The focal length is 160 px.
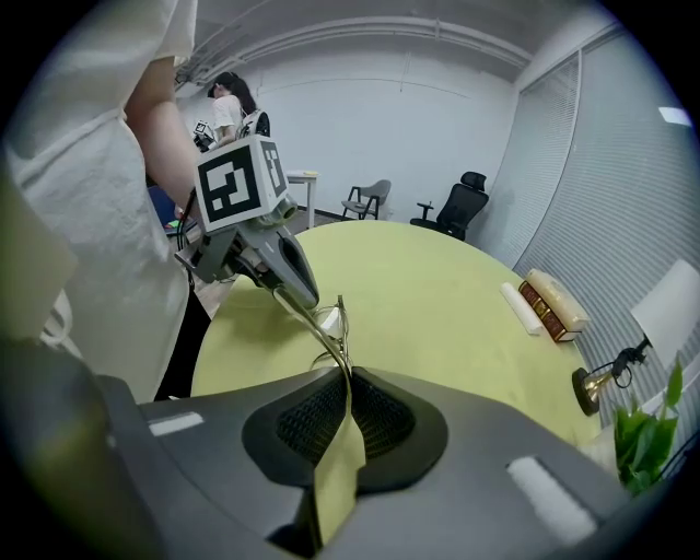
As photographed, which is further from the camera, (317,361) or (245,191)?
(317,361)

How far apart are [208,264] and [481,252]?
87.4 cm

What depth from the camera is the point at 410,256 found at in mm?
435

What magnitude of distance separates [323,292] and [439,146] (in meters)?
2.393

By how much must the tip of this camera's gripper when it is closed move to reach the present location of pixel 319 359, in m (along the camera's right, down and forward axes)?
(-0.029, 0.040, 0.080)

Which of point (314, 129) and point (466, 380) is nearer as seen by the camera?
point (466, 380)

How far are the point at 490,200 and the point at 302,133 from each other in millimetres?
2822

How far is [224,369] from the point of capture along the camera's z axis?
15.1cm

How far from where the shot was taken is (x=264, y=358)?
0.571 feet

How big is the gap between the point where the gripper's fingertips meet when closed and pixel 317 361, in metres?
0.093

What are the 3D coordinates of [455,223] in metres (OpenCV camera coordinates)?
(1.033, -0.572, 1.406)

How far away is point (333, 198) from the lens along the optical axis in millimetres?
2498

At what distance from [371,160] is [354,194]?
0.537 meters

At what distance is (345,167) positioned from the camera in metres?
2.156

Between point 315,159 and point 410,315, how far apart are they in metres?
2.859

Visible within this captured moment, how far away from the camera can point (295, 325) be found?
0.219 metres

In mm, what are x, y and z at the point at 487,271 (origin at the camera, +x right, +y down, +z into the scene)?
(466, -35, 465)

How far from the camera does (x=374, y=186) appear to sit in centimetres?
194.1

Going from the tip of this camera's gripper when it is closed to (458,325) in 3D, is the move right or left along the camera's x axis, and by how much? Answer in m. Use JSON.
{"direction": "right", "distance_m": 0.204}

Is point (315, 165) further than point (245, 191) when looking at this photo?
Yes

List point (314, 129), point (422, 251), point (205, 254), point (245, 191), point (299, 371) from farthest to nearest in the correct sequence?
point (314, 129) > point (422, 251) > point (299, 371) > point (205, 254) > point (245, 191)

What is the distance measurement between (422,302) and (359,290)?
12.4cm

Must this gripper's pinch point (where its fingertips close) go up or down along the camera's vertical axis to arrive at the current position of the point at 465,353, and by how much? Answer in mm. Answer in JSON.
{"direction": "down", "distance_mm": 60}

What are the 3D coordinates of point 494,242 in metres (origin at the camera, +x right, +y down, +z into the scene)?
(1.335, -0.367, 1.210)

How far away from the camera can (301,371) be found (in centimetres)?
17.1

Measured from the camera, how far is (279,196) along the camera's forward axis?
136mm

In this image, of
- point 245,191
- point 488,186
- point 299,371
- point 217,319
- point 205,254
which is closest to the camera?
point 245,191
